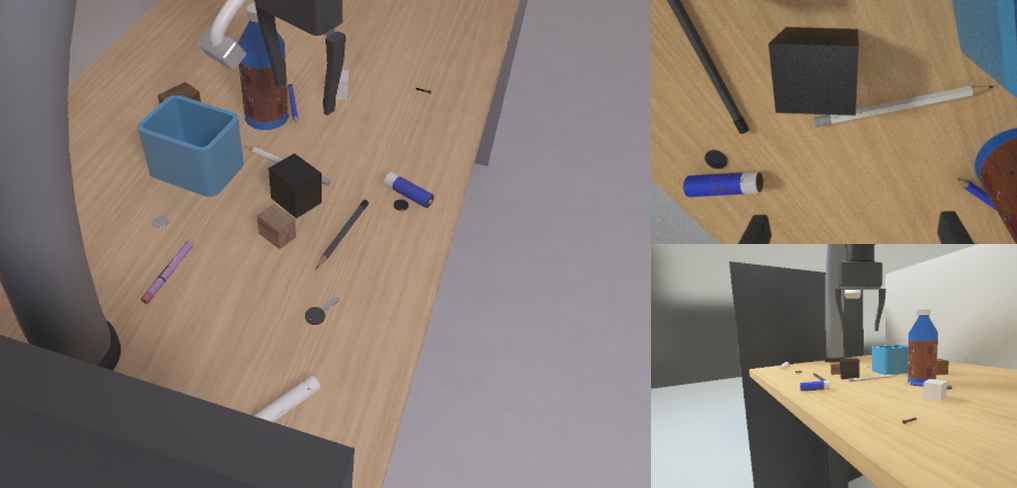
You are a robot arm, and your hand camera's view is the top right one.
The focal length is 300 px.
How far away does the battery sit from the point where this was shot? No need to be exact. Tell me briefly.
28 cm from the camera.
how far sideways is the battery from the tool tip
No need to be exact. Tell me briefly.
12 cm to the left, more or less.
From where this photo was taken, how far away is the block near (814,70)? No need to be exact. Tell me briefly.
I'd say 19 cm.
